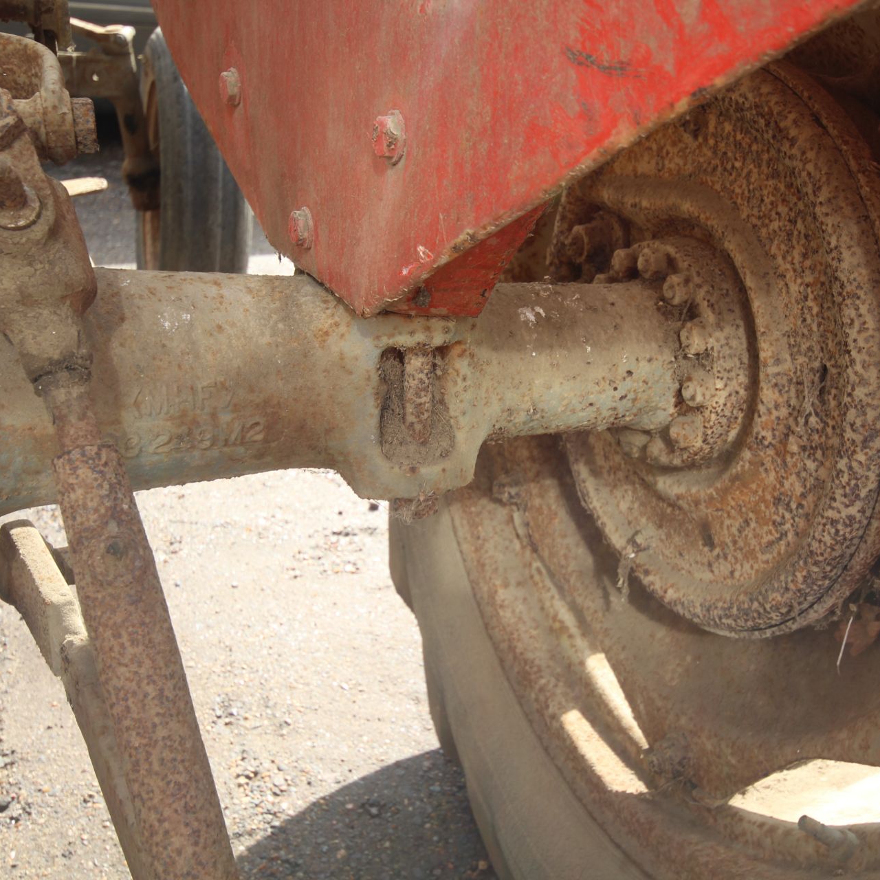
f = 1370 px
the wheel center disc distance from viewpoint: 0.956 meters
